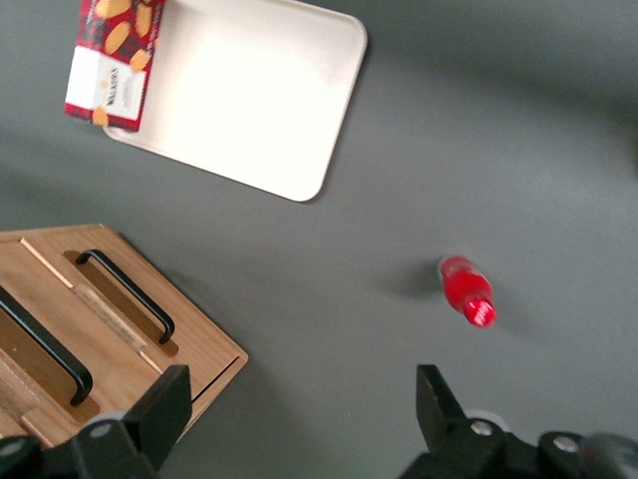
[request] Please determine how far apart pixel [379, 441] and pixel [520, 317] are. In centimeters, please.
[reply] 29.8 centimeters.
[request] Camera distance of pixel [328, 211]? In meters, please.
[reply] 0.581 meters.
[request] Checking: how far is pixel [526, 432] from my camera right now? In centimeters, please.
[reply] 57.4 centimeters.
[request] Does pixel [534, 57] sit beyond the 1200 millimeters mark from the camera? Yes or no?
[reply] No.
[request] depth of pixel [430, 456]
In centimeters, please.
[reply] 7.9 centimeters.
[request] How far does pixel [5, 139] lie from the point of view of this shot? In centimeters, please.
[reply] 66.9 centimeters.
